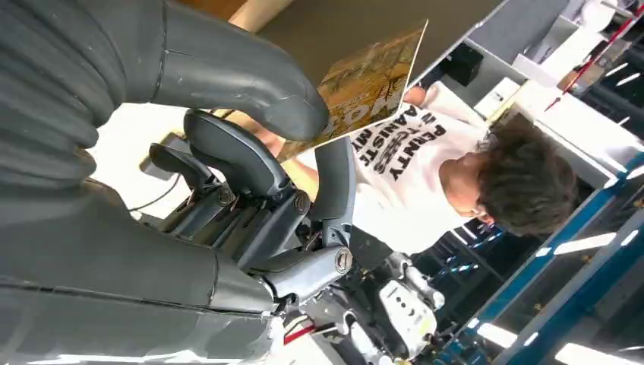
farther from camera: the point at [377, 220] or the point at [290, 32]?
The point at [377, 220].
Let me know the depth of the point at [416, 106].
About 101.5 cm.
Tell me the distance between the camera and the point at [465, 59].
About 264.1 cm.
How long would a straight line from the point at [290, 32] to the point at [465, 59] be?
About 268.1 cm.
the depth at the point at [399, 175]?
About 88.0 cm.
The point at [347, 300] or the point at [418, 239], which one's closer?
The point at [418, 239].
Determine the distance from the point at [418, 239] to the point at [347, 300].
About 122.6 cm.
